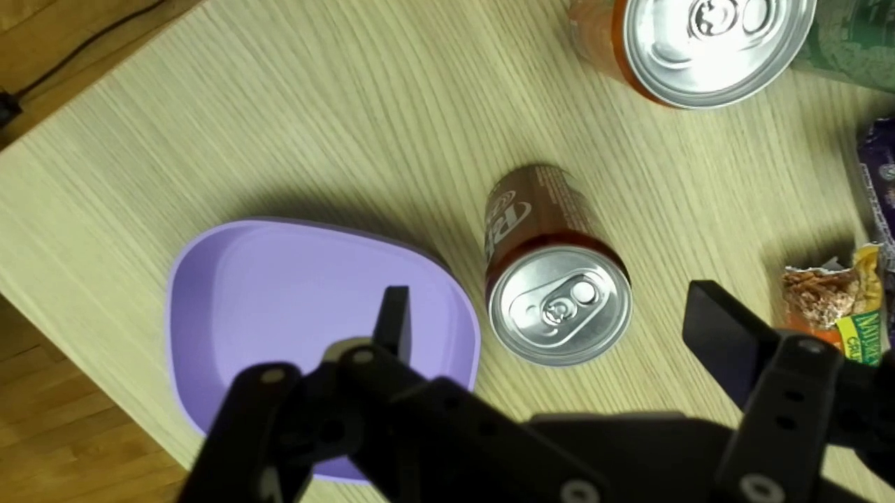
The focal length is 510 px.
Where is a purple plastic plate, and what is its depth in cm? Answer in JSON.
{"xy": [277, 283], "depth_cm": 31.5}
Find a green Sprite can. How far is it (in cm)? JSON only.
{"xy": [847, 53], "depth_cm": 19.2}
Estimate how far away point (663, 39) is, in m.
0.15
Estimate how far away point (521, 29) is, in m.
0.25
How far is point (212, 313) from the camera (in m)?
0.33
